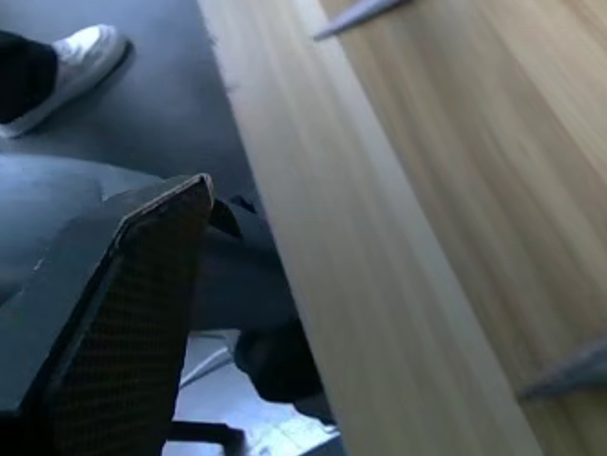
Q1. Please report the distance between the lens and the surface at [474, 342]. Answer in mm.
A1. 227 millimeters

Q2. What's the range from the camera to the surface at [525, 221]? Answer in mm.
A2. 235 millimeters

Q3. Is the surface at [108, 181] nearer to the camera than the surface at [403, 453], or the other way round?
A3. The surface at [403, 453]

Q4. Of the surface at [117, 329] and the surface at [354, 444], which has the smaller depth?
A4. The surface at [117, 329]

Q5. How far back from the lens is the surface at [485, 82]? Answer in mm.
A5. 264 millimeters

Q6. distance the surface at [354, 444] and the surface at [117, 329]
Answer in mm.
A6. 170 millimeters

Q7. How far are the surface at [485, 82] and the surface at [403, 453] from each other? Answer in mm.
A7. 135 millimeters

